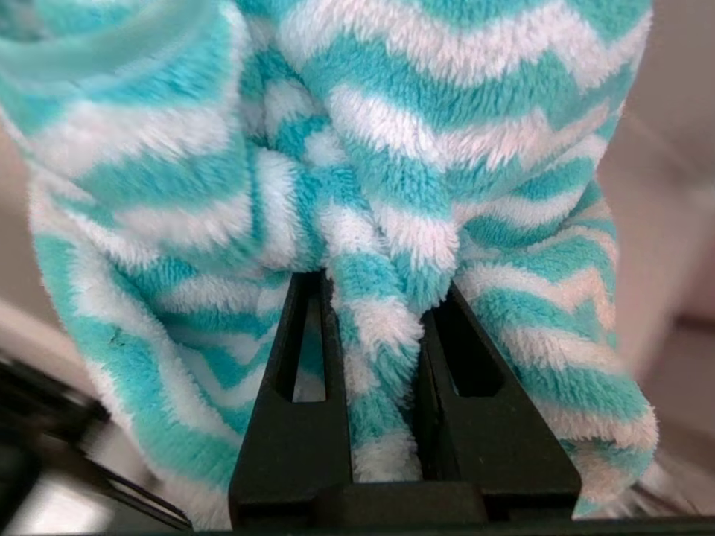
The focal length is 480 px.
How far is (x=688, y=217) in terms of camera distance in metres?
0.469

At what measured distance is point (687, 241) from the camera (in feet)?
1.549

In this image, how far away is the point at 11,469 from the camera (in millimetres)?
383

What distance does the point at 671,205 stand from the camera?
0.463 meters

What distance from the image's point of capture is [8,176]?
378mm

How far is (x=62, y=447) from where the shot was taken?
40.4cm

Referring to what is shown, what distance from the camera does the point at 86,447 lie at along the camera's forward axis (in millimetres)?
413
